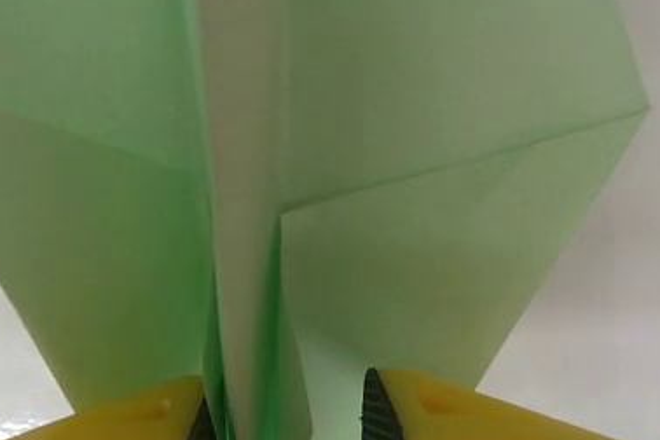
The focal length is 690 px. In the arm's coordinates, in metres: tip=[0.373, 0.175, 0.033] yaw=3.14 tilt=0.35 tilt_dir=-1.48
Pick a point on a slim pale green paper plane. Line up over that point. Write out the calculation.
Slim pale green paper plane: at (257, 67)
Spot straight below the gripper: (296, 354)
Offset right in the image ≈ -0.005 m
Offset up in the image ≈ 0.046 m
Image right, in the arm's axes = (cos(yaw), sin(yaw)) = (cos(3.14), sin(3.14)) = (-1.000, 0.002)
Image up, in the arm's axes = (-sin(yaw), cos(yaw)) = (-0.002, -1.000)
Move = offset right × image right + offset up × image up = -0.005 × (-1.000, 0.002) + 0.046 × (-0.002, -1.000) = (0.005, -0.046) m
Goal = tip + move = (0.373, 0.175) + (0.005, -0.046) = (0.378, 0.129) m
Distance to move = √(0.005² + (-0.046)²) = 0.046 m
Lined up to begin with (within 0.02 m)? 0.046 ≥ 0.02, so no
